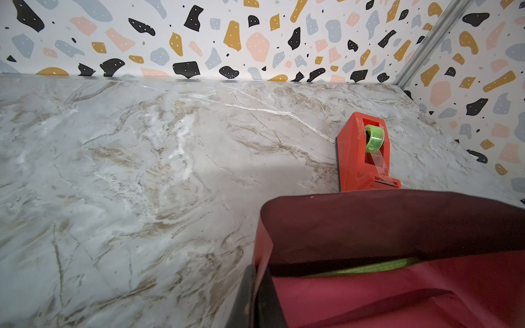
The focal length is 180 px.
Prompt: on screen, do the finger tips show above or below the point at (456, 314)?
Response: In the image, the finger tips are above the point at (456, 314).

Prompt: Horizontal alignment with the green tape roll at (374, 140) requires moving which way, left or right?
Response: Easy: right.

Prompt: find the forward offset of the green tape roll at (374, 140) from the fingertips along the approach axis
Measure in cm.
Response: Approx. 21.2 centimeters.

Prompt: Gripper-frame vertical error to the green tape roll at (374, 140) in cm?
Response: 0.2 centimeters up.

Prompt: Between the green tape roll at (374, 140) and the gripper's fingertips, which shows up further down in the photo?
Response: The gripper's fingertips are further down in the photo.

